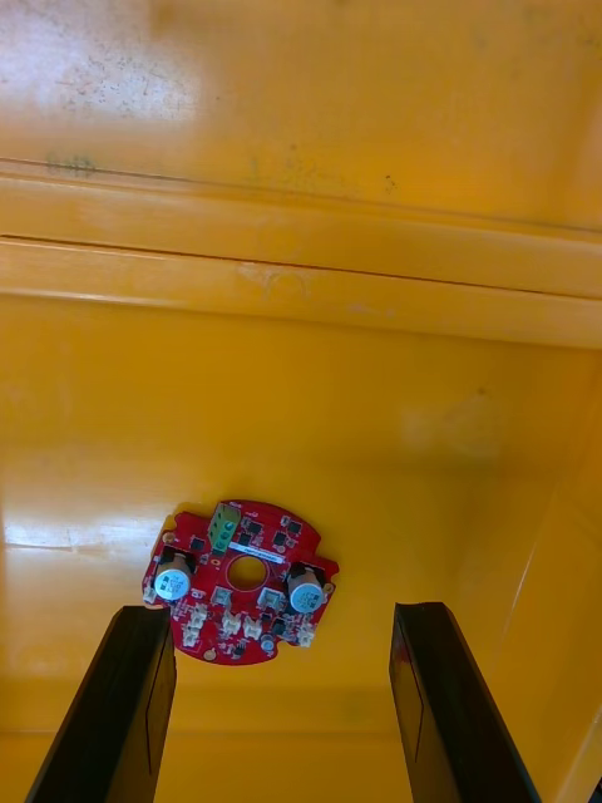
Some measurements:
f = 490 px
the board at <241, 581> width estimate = 9.1 cm
